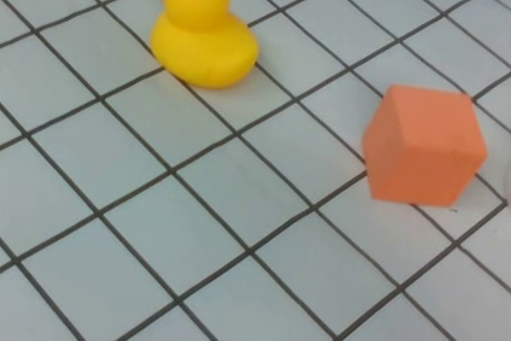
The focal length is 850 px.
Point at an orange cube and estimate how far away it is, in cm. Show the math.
Pixel: (426, 151)
Edges: (363, 139), (486, 153)
Span in pixels = √((486 − 363)² + (153 − 139)²) = 124 px
Real span ≈ 5.4 cm
Distance = focal length × real span ÷ span in pixels = 850 × 5.4 ÷ 124 = 37.0 cm
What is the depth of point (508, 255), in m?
0.379
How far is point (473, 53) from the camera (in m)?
0.462
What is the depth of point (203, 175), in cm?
37.1
